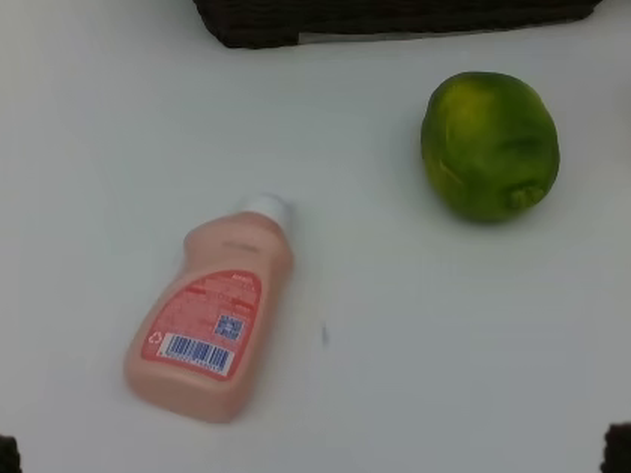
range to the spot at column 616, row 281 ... 0.443m
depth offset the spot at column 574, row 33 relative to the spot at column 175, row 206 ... 0.088m
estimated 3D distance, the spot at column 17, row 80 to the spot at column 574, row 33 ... 0.326m
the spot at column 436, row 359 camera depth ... 0.414m
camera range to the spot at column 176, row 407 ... 0.389m
